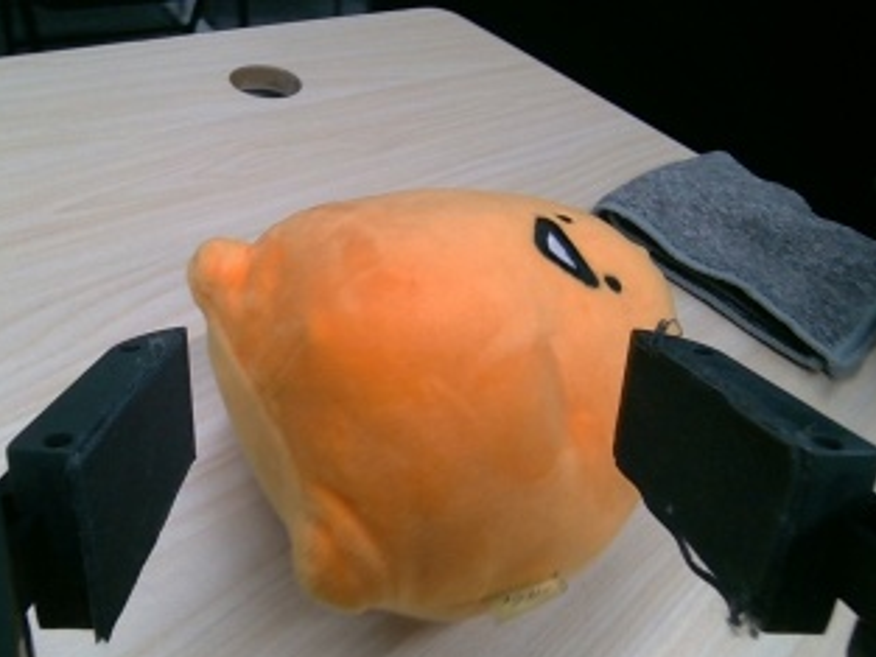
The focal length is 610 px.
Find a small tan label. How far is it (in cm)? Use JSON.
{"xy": [521, 599], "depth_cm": 15.2}
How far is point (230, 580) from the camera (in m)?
0.190
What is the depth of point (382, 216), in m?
0.163
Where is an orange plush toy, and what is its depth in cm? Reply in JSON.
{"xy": [424, 314], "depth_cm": 13.8}
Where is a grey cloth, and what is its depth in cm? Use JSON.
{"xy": [785, 269], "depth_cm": 33.2}
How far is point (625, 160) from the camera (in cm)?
42.2
